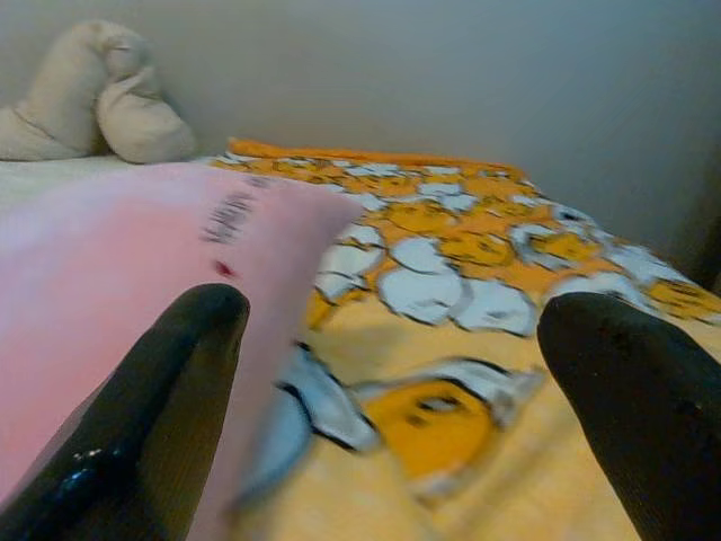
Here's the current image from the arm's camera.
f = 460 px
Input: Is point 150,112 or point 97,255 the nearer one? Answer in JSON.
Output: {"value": "point 97,255"}
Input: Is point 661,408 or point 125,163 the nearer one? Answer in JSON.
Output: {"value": "point 661,408"}
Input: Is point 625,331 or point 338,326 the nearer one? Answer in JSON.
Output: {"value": "point 625,331"}
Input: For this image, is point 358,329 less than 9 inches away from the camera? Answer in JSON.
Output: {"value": false}
